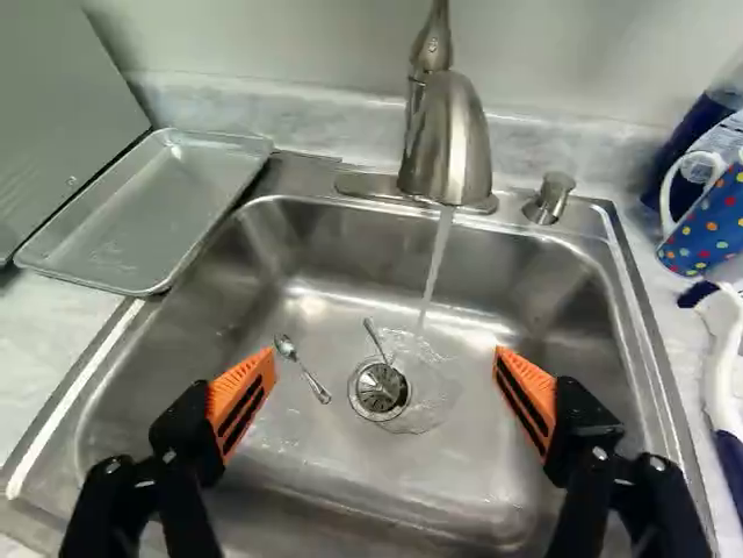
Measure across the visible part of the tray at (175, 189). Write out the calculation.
True span ≈ 32.2 cm
Endpoints: (78, 283), (234, 134)
Apparent span = √((234 - 78)² + (283 - 134)²) = 216 px
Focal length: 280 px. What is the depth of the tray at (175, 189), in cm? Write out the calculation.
Depth = focal length × true span / apparent span = 280 × 32.2 / 216 = 41.7 cm
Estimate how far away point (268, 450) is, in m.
0.434
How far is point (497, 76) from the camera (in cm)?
38.2
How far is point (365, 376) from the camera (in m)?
0.505
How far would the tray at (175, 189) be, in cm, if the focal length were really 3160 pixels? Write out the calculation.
Depth = focal length × true span / apparent span = 3160 × 32.2 / 216 = 471.1 cm
